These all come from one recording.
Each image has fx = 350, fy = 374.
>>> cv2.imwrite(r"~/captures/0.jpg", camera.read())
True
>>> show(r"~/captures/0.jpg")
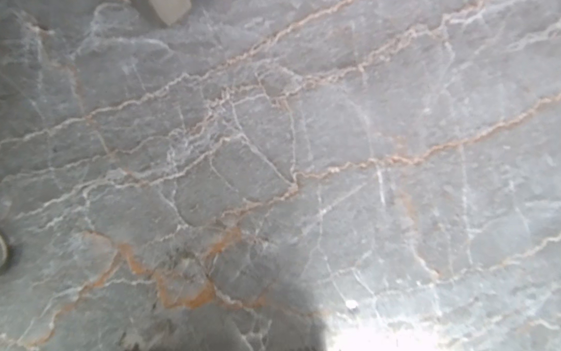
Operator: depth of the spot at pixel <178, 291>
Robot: 9.8 cm.
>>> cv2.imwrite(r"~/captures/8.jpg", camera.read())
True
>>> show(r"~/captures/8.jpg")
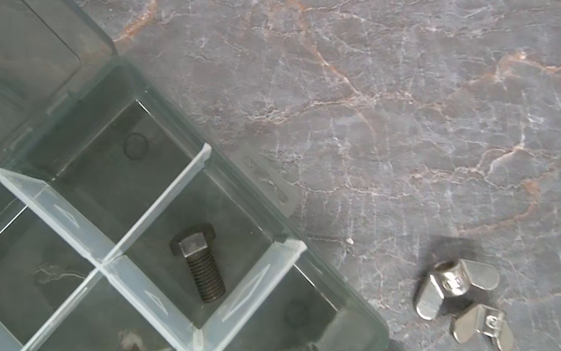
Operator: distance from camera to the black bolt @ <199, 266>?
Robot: 19.3 cm.
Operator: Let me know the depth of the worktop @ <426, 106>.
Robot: 26.5 cm.
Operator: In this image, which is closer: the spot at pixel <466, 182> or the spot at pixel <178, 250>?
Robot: The spot at pixel <178, 250>.
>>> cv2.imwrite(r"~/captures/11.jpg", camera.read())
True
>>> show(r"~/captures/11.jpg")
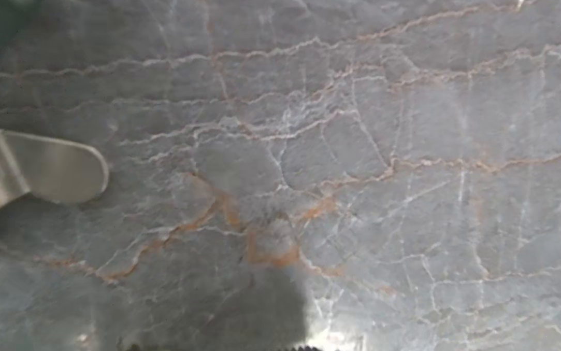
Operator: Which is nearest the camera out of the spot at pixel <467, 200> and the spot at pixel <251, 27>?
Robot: The spot at pixel <251, 27>.
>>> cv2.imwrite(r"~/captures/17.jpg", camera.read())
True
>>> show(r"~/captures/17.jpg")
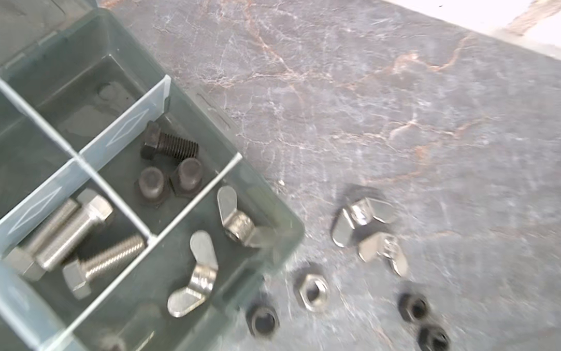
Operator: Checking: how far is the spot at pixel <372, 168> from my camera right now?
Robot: 32.0 cm.
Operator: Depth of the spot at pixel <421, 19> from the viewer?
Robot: 38.0 cm.
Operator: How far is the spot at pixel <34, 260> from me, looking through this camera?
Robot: 19.1 cm.
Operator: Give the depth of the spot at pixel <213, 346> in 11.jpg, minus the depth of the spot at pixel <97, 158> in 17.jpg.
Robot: -10.9 cm.
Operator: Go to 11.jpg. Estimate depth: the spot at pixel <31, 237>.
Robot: 8.5 cm.
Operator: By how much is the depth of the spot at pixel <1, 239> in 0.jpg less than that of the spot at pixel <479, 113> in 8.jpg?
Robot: 18.8 cm.
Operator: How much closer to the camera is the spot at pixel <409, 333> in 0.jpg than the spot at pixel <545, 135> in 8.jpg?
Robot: 17.4 cm.
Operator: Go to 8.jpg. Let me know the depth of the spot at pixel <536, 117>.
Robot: 28.5 cm.
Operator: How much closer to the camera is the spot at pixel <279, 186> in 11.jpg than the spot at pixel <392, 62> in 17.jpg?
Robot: 25.1 cm.
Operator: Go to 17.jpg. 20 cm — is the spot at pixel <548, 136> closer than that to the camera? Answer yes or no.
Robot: No.
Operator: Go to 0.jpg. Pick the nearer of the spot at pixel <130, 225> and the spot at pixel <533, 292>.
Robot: The spot at pixel <130, 225>.
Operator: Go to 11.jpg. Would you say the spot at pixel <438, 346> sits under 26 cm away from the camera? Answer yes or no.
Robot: Yes.
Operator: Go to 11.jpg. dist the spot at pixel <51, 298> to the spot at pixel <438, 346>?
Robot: 12.2 cm.
